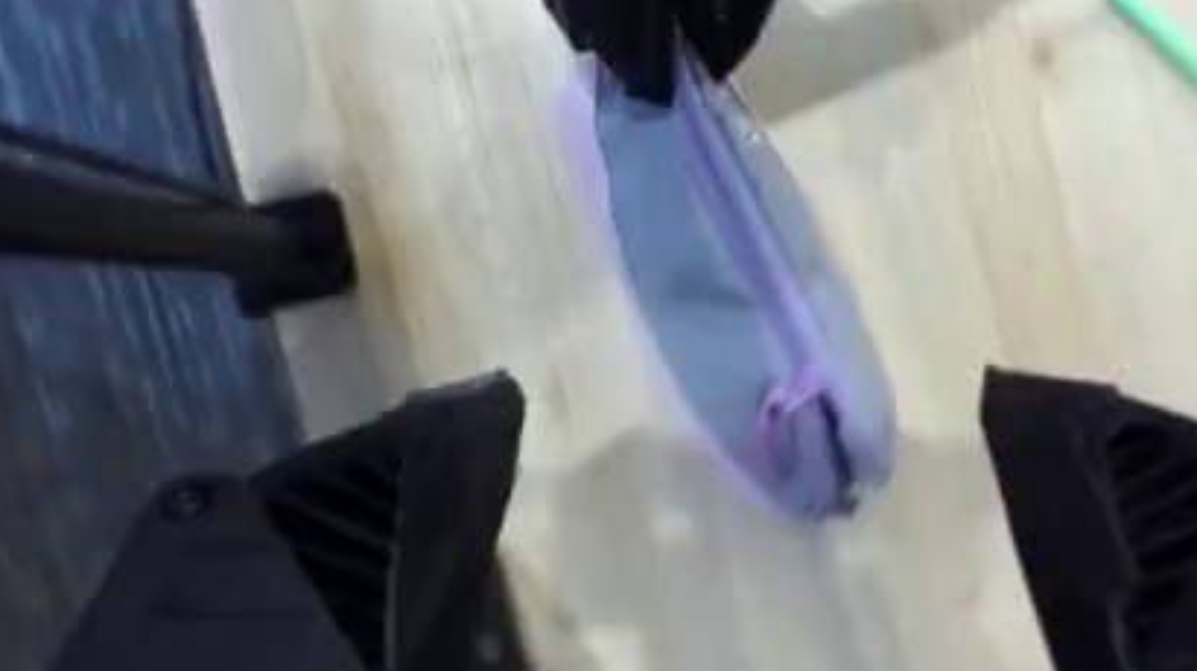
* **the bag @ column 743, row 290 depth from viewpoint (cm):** 39.7
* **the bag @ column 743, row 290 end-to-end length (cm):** 17.4
